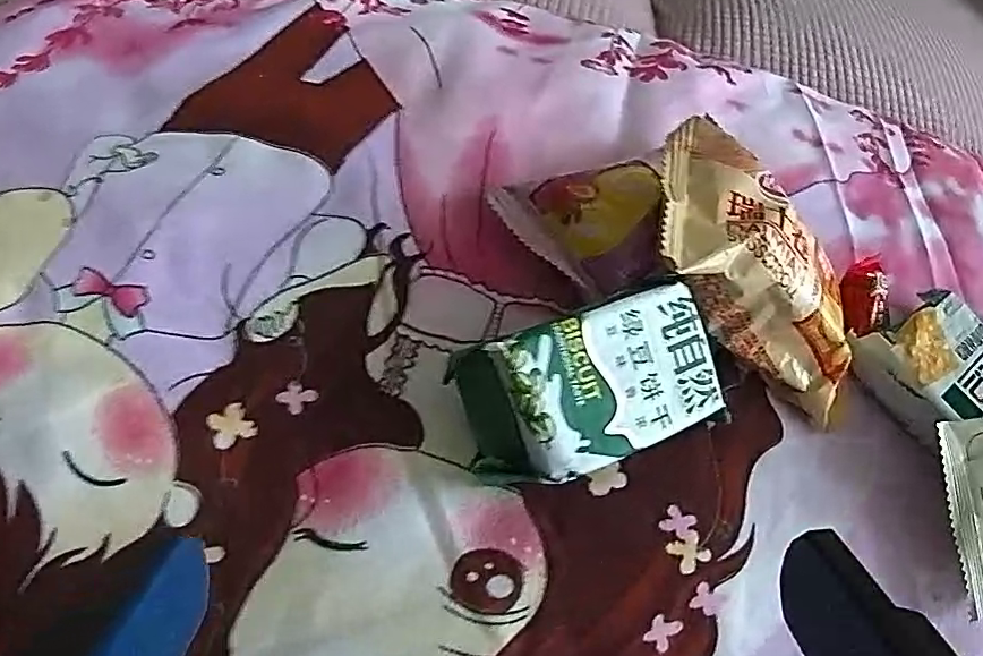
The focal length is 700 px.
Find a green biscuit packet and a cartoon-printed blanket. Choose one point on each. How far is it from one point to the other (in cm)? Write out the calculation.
Green biscuit packet: at (590, 392), depth ≈ 17.5 cm
Cartoon-printed blanket: at (265, 579), depth ≈ 16.2 cm
Offset across the image ≈ 9.5 cm
Depth offset = 17.5 - 16.2 = 1.3 cm
Total distance = √(offset across the image² + depth offset²) = √(9.5² + 1.3²) = 9.6 cm
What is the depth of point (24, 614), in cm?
13.9
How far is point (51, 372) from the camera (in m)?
0.177
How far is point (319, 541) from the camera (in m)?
0.171
